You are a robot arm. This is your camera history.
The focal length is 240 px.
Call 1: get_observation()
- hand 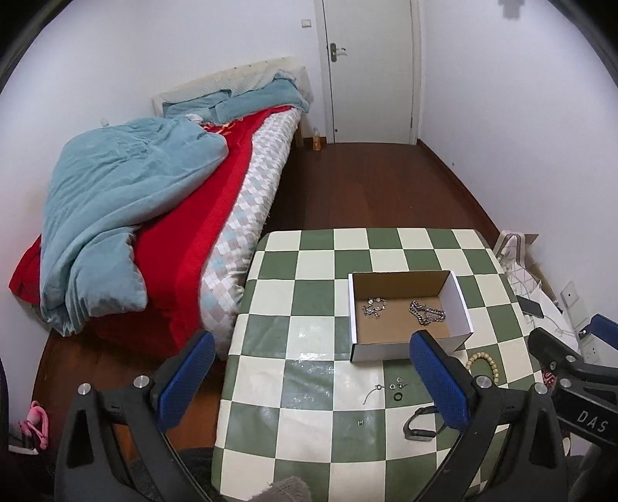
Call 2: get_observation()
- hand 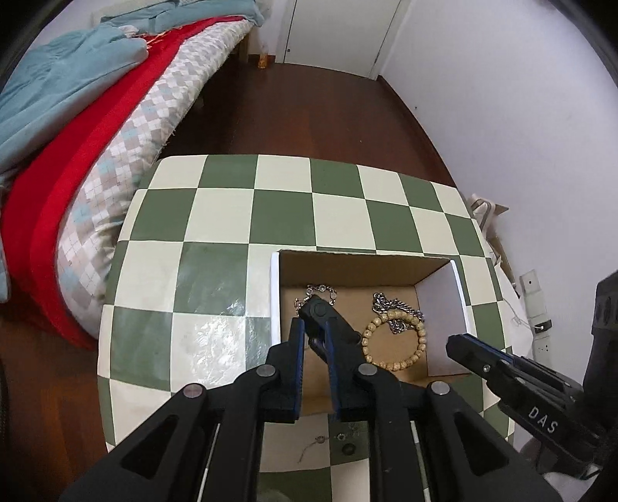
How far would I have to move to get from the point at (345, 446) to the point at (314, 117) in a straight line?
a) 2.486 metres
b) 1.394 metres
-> b)
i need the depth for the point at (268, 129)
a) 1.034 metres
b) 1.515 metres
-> a)
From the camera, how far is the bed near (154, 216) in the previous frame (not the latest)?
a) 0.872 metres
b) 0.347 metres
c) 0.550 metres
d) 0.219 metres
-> c)
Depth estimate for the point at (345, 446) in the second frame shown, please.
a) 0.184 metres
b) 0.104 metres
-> a)
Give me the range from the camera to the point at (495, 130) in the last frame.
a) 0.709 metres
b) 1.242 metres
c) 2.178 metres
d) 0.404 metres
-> a)
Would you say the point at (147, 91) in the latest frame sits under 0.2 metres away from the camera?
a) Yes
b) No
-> b)
